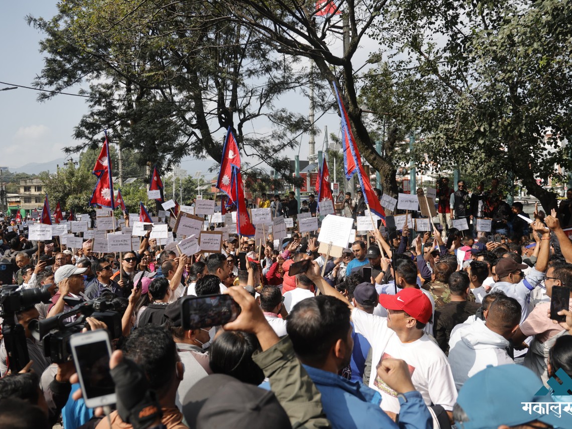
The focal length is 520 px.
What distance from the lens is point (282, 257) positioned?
9.28m

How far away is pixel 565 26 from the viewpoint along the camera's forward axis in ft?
28.7

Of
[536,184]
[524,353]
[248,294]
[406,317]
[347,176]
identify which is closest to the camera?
[248,294]

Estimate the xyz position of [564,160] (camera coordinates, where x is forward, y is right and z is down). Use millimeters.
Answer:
(12554, 6782, -1312)

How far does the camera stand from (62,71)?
23012 millimetres

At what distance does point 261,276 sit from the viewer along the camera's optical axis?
27.4 ft

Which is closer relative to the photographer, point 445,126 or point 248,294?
point 248,294

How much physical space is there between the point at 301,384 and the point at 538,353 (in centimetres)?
253

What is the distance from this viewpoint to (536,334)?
3.82 meters

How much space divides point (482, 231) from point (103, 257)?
8.59 m

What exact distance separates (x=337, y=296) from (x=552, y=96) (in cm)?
911

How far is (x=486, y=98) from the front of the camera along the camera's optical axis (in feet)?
33.8

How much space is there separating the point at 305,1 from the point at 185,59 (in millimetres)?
4748

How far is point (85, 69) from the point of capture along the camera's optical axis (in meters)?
23.2

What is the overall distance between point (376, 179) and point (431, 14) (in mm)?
13140

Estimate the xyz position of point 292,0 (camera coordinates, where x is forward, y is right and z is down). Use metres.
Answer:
(12.94, 0.16, -5.37)

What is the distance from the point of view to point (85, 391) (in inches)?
66.1

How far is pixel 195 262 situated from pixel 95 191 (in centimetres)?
721

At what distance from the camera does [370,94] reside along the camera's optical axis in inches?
711

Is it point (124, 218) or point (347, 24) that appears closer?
point (347, 24)

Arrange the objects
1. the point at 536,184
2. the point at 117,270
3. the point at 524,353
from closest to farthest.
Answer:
the point at 524,353, the point at 117,270, the point at 536,184

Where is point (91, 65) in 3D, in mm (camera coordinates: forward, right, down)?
(22957, -8608, -6624)
